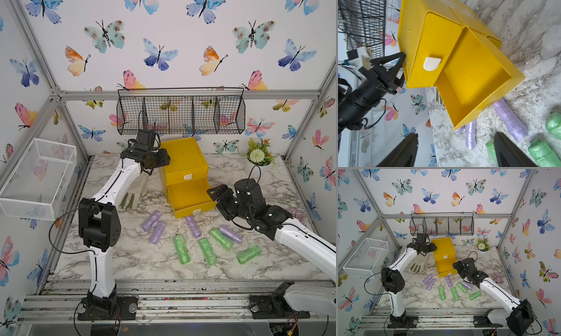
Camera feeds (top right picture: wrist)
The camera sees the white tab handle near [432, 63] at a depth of 23 cm.
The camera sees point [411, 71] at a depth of 24 cm.
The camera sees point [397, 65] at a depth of 27 cm.
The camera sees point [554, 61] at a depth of 20 cm.
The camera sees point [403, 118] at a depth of 71 cm.
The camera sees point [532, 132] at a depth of 23 cm.
